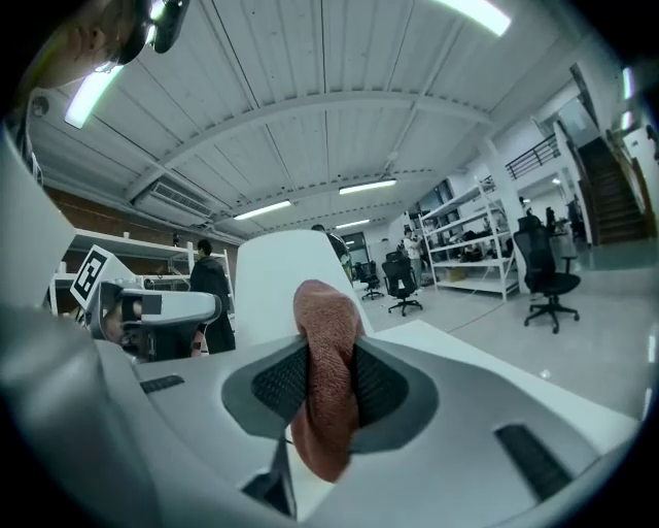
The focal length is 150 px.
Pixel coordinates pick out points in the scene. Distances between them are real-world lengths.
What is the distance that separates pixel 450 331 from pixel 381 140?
303.4 cm

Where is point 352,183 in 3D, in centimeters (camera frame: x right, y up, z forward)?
(51.0, 168.0, 327.9)

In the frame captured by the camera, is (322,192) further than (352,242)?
No

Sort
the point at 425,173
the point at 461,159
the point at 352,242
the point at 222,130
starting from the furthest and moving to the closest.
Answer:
the point at 352,242 → the point at 425,173 → the point at 461,159 → the point at 222,130

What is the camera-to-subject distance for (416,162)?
2838 millimetres

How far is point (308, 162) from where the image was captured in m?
2.431

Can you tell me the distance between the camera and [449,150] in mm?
2376

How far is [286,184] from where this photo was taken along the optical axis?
2.924m

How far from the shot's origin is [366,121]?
172.0 cm

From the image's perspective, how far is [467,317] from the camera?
1733 mm

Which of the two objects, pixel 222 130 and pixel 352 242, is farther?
pixel 352 242

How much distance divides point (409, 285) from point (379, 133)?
2599 mm

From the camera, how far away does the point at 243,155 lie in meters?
1.886

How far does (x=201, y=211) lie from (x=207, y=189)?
1.542 ft

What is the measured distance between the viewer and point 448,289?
3180 millimetres

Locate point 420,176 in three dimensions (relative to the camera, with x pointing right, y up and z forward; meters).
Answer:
(2.236, 1.996, 3.267)

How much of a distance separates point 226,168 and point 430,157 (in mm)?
3964

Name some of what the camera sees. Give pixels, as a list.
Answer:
- shade [280,271]
- cloth [327,382]
